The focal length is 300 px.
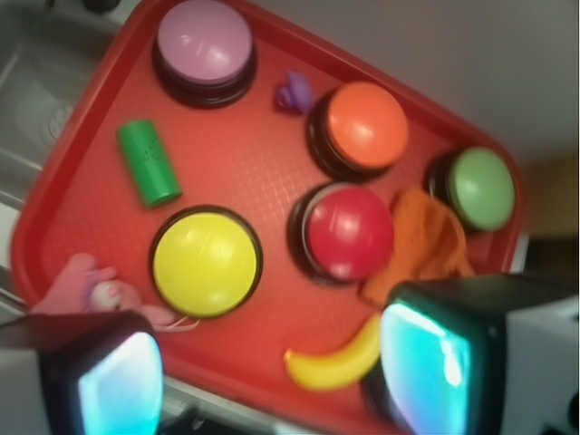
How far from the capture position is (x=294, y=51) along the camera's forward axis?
0.26 metres

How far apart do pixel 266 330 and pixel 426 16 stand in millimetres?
271

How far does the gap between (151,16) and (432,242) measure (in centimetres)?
30.4

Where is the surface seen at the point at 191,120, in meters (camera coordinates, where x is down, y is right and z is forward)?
(-0.082, -0.068, 0.241)

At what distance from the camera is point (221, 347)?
0.23m

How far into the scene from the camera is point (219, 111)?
0.25 meters

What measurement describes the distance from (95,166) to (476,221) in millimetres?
321

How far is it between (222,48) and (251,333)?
221mm

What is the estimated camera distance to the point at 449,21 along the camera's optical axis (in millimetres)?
206

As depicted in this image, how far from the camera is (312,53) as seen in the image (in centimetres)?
25.6

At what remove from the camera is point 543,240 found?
30.5 centimetres

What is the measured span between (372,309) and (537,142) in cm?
22.9

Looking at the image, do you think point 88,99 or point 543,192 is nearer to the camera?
point 88,99

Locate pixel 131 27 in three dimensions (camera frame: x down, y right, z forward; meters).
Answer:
(-0.153, -0.113, 0.223)

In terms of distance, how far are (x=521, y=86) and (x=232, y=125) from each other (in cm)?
24.5

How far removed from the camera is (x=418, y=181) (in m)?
0.28

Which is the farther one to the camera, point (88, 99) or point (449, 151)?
point (449, 151)

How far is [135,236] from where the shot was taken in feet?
0.74

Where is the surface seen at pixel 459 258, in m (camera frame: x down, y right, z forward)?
(0.029, 0.144, 0.229)

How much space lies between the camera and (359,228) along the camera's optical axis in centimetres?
22.8

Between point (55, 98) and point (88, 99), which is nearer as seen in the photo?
point (88, 99)
